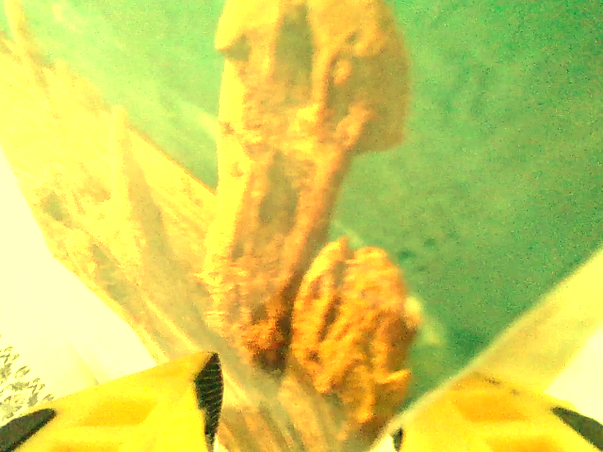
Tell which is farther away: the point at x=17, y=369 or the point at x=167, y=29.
The point at x=17, y=369
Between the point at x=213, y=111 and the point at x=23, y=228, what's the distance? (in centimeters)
Approx. 21.3 cm
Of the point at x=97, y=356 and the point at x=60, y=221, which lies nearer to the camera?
The point at x=60, y=221
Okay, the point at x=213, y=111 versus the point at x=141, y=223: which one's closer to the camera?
The point at x=213, y=111
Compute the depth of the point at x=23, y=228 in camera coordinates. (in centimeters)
Approx. 22.2 cm
